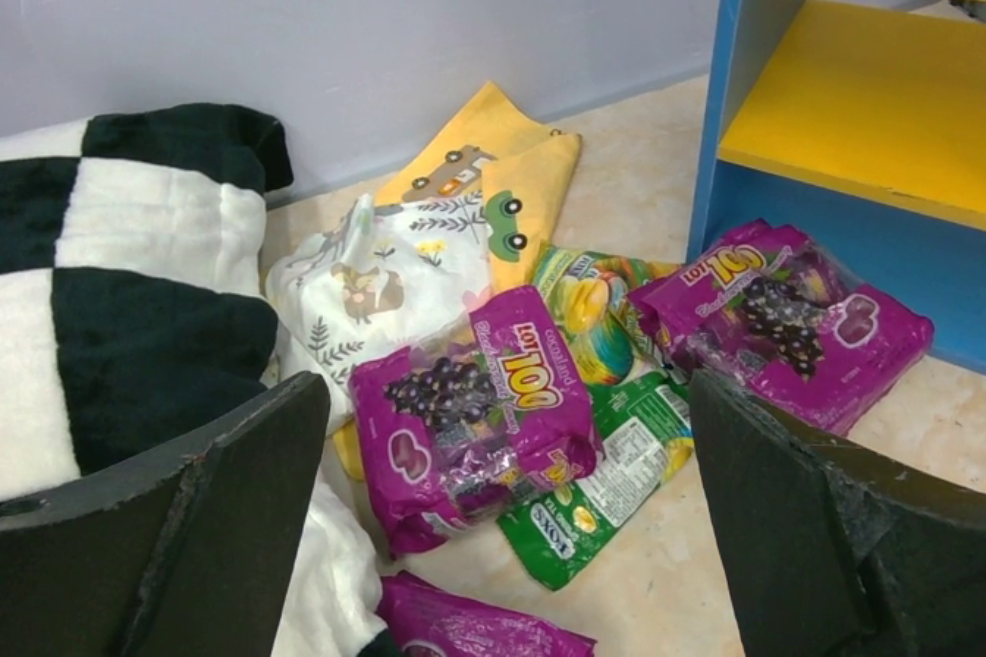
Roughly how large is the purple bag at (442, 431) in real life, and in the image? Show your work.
True span ~ 15.3 cm
Endpoints: (365, 469), (576, 368)
Span in pixels = sqrt((576 - 365)**2 + (469 - 368)**2) = 234 px
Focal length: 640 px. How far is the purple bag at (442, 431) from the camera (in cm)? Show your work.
Distance from the camera = focal length * true span / span in pixels = 640 * 15.3 / 234 = 41.8 cm
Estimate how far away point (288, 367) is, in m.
0.502
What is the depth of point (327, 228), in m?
0.647
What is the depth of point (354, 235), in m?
0.562
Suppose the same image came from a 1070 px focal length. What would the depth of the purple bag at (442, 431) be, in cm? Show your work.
Distance from the camera = focal length * true span / span in pixels = 1070 * 15.3 / 234 = 70.0 cm
